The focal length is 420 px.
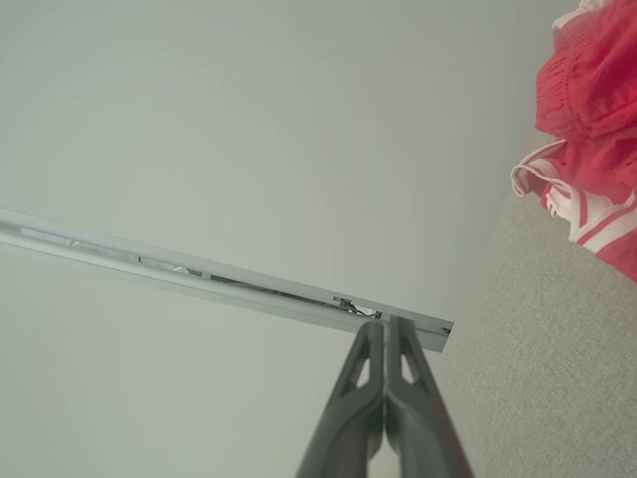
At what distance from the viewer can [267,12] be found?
67.8 centimetres

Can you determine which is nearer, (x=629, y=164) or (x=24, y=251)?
(x=629, y=164)

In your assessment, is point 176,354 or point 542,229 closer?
point 542,229

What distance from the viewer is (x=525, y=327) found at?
0.919ft

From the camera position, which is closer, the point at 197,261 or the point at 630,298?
the point at 630,298

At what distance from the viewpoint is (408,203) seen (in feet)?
2.393

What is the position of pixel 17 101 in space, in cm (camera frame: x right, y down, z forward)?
(-46.8, -21.1, 74.8)

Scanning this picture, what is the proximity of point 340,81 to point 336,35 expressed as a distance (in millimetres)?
64

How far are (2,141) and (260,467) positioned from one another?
771 mm

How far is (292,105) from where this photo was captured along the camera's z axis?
709mm

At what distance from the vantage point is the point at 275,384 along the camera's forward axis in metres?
0.841

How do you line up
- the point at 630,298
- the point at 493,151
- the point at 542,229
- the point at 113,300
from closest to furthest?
the point at 630,298
the point at 542,229
the point at 493,151
the point at 113,300

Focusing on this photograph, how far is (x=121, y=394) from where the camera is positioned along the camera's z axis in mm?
878

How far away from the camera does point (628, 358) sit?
17.9 centimetres

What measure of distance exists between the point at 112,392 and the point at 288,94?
67.9 cm

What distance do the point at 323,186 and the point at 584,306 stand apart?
54.8 cm

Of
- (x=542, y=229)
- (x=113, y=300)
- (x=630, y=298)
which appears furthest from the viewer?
(x=113, y=300)

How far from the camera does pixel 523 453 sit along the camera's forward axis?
229 millimetres

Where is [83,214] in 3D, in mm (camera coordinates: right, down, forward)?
(-401, -38, 791)

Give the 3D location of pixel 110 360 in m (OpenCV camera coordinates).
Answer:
(-0.409, 0.242, 0.861)

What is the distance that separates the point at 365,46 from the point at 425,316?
464mm

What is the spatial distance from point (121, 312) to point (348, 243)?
0.448 metres

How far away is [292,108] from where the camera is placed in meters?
0.710
